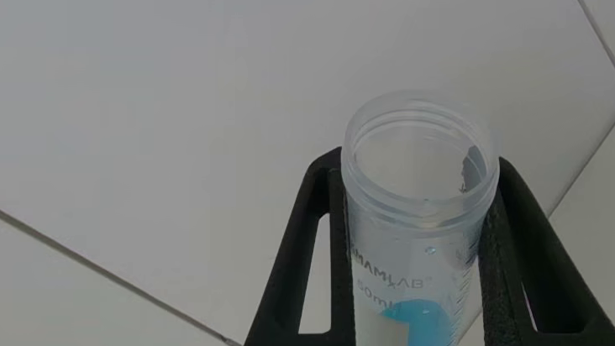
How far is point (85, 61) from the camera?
32.4 cm

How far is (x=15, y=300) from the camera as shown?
334 millimetres

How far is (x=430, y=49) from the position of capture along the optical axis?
41.4 centimetres

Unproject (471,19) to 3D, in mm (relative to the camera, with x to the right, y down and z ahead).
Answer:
(132, -122, 422)

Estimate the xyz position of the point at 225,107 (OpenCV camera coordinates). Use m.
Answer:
(-0.052, -0.042, 0.361)

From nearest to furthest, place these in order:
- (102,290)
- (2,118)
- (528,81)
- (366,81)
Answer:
1. (2,118)
2. (102,290)
3. (366,81)
4. (528,81)

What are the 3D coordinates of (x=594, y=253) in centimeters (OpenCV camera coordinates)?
(25.6, 7.2, 45.7)

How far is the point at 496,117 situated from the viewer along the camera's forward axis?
454 millimetres

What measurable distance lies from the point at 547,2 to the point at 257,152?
28.4cm

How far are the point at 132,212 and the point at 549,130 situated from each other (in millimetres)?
364

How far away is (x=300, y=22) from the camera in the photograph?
369 millimetres

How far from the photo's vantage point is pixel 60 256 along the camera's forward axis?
1.111ft

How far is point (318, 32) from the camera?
37.5 cm

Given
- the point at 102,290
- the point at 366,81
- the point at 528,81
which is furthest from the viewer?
the point at 528,81

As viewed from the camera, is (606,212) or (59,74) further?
(606,212)

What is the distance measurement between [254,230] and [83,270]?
109mm

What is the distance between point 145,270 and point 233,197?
73 millimetres

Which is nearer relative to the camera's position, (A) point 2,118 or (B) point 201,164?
(A) point 2,118

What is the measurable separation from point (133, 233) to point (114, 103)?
0.268ft

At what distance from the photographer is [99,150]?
33.6 cm

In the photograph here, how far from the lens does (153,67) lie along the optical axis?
13.38 inches

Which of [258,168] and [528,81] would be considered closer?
[258,168]
